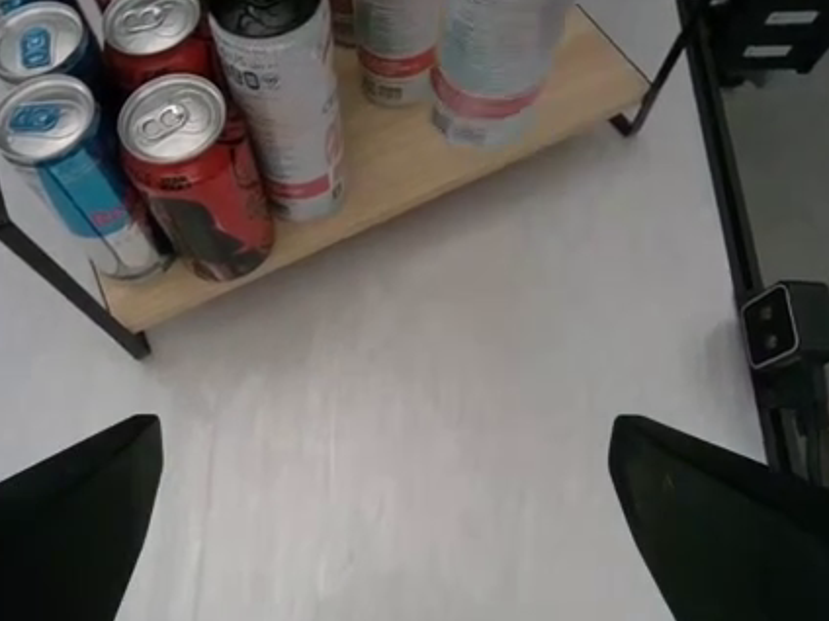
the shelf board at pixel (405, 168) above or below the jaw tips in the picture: above
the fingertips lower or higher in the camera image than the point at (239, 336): lower
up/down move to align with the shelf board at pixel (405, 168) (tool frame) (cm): up by 1.2
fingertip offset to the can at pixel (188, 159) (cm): left by 7.5, then up by 2.9, then forward by 21.4
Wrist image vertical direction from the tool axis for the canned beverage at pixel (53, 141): up
